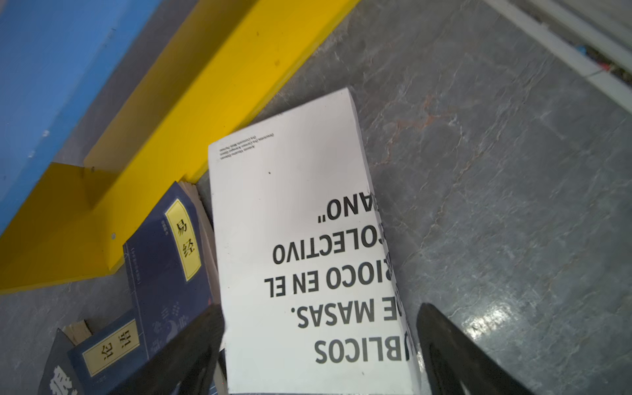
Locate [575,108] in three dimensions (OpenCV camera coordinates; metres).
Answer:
(0.193, -0.058, 0.167)

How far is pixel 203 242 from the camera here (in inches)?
10.06

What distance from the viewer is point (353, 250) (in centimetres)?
17.4

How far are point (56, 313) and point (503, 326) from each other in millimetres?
642

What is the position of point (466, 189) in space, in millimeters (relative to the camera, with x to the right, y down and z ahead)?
(123, 0, 186)

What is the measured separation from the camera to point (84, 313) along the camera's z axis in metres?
0.356

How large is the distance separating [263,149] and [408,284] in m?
0.175

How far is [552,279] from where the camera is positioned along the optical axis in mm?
160

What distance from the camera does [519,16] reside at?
0.186 m

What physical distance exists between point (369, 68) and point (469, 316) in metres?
0.228

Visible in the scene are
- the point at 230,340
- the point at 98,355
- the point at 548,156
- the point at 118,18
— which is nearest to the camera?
the point at 118,18

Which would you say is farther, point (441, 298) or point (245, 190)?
point (245, 190)

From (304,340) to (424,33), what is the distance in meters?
0.281

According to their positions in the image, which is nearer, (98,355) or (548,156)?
(548,156)

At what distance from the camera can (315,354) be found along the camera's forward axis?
6.93 inches

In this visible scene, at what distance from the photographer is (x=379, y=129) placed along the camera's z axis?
0.219m

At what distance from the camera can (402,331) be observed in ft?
0.518
